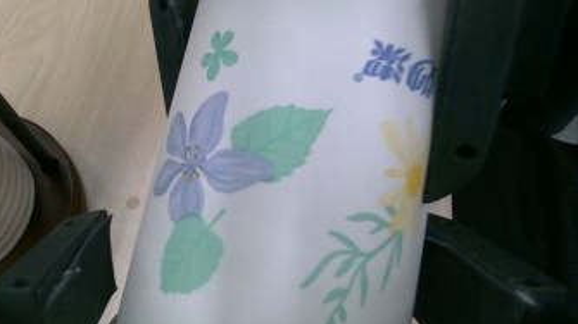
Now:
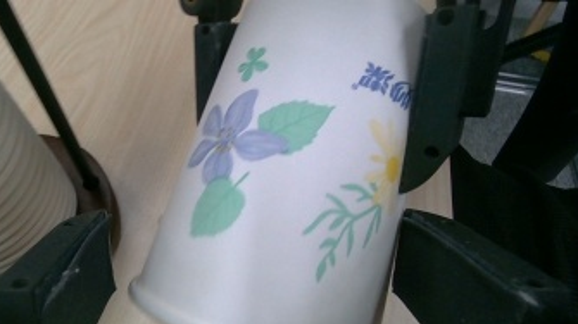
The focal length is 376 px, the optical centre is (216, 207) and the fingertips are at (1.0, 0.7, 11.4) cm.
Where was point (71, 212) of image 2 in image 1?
[29, 201]
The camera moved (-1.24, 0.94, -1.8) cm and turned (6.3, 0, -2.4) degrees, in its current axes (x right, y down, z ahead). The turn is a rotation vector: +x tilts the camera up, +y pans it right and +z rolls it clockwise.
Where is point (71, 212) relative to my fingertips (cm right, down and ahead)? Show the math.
Match in image 1: (29, 201)
Lens distortion: small
Corrected for the turn = (29, 201) rotated by (-6.3, 0, 2.4) degrees = (28, 235)
Disparity in x = 28 - 71 = -43 px
Pixels from centre = 28 - 216 = -188 px
Depth = (focal length · move right - pixels from centre · move ahead) / disparity = (376 · (-1.24) - (-188) · (-1.8)) / (-43) = (-466.24 - 338.4) / (-43) = -804.64 / (-43) = 18.7 cm
Right of the camera = (x - centre x) · depth / focal length = (71 - 216) · 18.7 / 376 = -7.2 cm
Down from the camera = (y - centre y) · depth / focal length = (212 - 207) · 18.7 / 376 = 0.2 cm
Offset = (right, down, depth) - fingertips = (-7.2, 0.2, 18.7) - (1.0, 0.7, 11.4) = (-8.2, -0.5, 7.3) cm
Is that point where the fingertips would close? no
